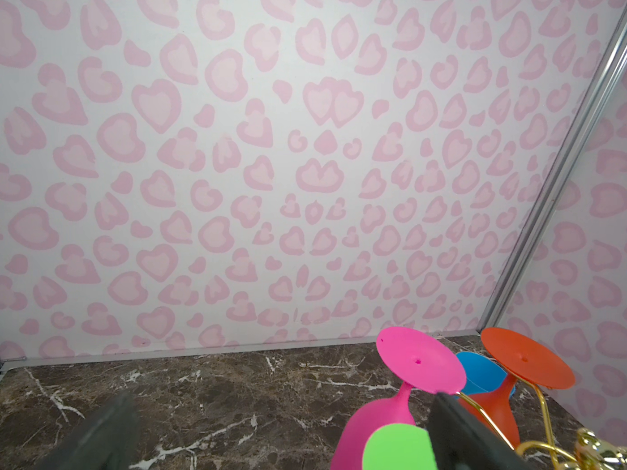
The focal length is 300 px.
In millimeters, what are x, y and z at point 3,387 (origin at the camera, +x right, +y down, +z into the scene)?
(-524, 242, 447)

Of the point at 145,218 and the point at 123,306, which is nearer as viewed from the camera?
the point at 145,218

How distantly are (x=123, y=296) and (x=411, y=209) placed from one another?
0.63m

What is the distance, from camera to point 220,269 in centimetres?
59.8

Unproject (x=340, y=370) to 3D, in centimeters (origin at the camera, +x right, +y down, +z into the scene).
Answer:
(5.4, 27.6, 66.4)

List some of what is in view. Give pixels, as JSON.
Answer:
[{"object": "green glass", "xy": [401, 466]}]

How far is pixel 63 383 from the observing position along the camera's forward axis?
1.577ft

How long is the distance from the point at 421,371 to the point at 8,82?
2.019 ft

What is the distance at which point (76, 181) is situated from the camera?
1.476 feet

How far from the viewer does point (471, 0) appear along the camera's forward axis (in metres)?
0.59

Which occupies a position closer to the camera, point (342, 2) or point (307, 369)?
point (342, 2)

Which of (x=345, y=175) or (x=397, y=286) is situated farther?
(x=397, y=286)

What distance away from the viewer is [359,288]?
0.75 m

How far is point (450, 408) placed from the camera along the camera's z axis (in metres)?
0.09

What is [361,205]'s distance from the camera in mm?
663

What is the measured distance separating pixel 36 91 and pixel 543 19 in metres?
0.91

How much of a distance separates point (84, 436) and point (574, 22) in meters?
0.94

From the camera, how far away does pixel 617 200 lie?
0.72m
